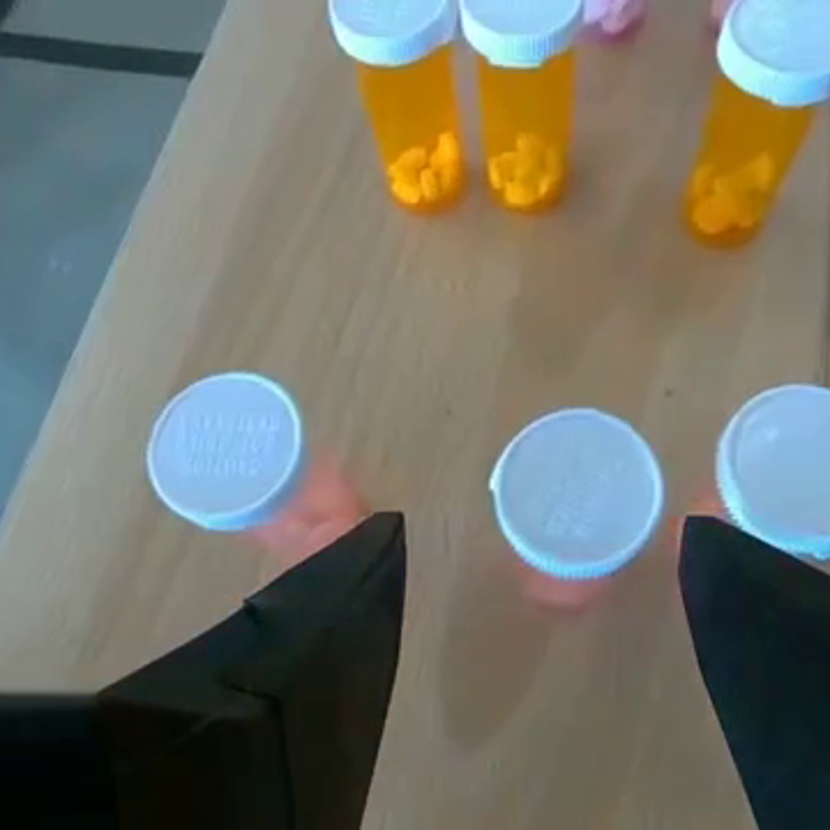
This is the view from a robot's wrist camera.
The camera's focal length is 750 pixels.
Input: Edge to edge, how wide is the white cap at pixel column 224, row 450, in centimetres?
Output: ~2.5 cm
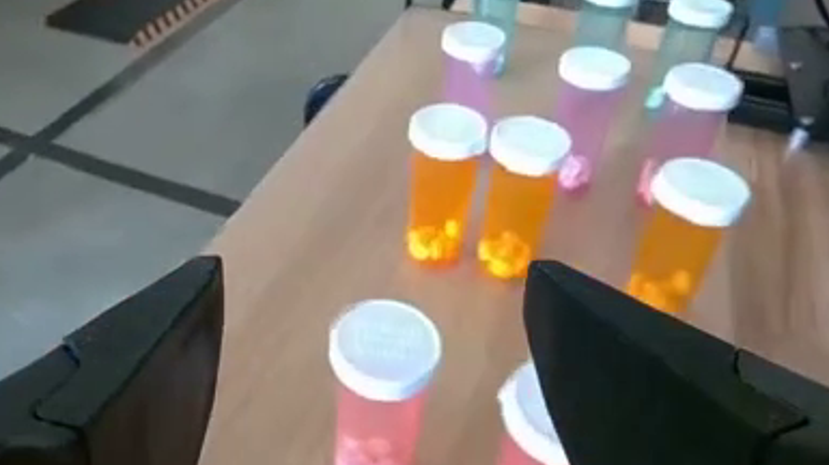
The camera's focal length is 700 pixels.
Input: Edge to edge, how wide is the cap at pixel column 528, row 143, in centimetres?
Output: ~2.7 cm
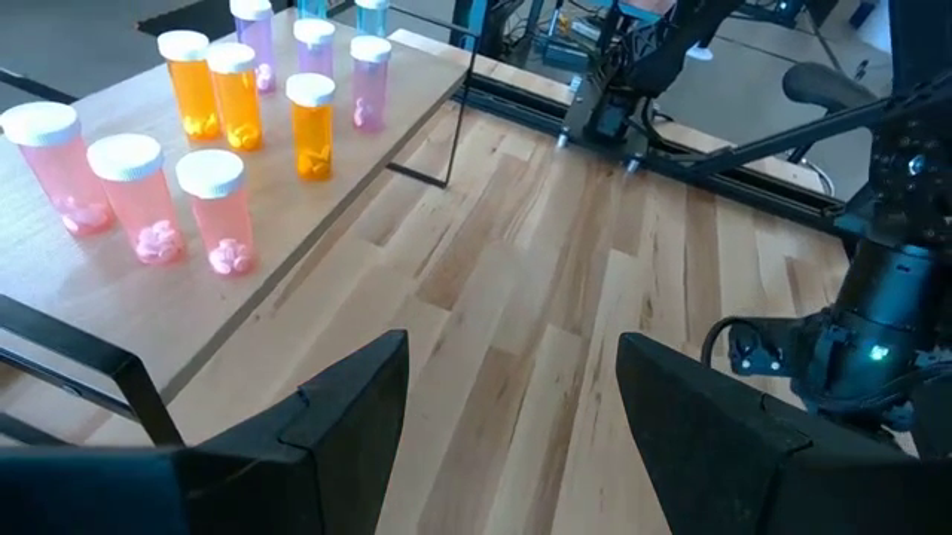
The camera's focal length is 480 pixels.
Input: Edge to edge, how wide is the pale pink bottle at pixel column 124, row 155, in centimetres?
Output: ~2.5 cm
